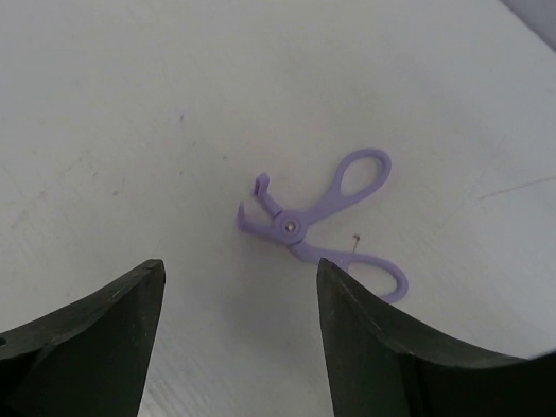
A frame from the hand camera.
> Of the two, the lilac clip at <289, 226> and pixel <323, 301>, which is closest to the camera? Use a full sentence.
In the depth comparison of the lilac clip at <289, 226> and pixel <323, 301>, the closer one is pixel <323, 301>.
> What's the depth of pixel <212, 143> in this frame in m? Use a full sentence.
From the lens, pixel <212, 143> is about 0.246 m away.
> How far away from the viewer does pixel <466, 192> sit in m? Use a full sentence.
In this image, the depth of pixel <466, 192> is roughly 0.239 m.
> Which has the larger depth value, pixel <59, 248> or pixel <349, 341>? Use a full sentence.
Looking at pixel <59, 248> and pixel <349, 341>, the one further back is pixel <59, 248>.
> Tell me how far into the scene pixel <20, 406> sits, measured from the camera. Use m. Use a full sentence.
The camera sees pixel <20, 406> at a depth of 0.058 m.
